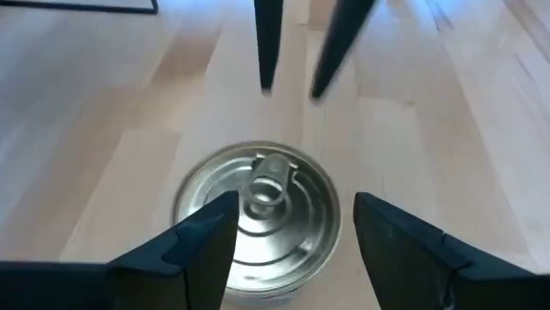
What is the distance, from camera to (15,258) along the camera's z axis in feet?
0.576

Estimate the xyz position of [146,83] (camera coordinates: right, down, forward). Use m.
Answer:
(-0.113, -0.063, 0.269)

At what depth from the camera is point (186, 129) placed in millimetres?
237

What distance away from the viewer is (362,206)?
99 millimetres

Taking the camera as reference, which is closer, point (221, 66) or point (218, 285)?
point (218, 285)

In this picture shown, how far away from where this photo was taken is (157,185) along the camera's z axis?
0.207 m

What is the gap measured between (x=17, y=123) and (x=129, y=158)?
105 mm

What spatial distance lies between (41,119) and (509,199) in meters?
0.349

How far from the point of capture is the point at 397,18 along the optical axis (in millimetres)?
338

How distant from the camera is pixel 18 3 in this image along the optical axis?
1.151 ft

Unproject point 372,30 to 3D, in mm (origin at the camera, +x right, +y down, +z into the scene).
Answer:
(102, -130, 323)

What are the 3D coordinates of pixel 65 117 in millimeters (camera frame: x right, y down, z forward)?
(-169, -30, 244)

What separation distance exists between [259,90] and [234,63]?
0.044m

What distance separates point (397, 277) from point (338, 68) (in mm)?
69

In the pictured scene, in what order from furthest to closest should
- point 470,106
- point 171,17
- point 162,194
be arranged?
point 171,17, point 470,106, point 162,194

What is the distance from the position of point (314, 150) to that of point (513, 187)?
0.135 m

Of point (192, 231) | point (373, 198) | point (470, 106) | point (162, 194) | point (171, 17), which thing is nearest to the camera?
point (192, 231)

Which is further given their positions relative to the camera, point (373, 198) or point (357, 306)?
point (357, 306)

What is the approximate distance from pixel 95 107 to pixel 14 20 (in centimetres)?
19.2

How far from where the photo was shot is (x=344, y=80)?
0.273 m

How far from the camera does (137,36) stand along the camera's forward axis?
1.028ft

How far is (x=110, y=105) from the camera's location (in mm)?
253

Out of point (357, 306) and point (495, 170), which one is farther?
point (495, 170)
